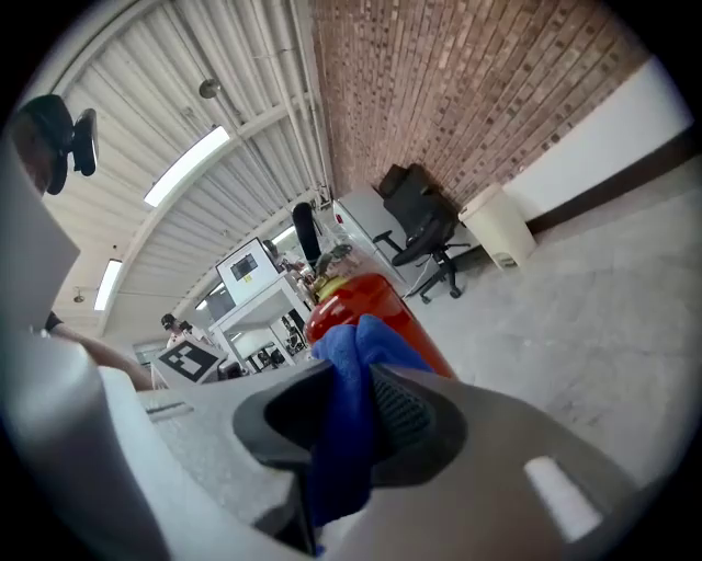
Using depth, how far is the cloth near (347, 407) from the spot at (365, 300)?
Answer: roughly 0.096 m
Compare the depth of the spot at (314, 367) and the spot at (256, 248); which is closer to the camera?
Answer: the spot at (314, 367)
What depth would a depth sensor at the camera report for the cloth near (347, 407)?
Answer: roughly 0.086 m
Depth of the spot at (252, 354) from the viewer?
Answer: roughly 2.925 m
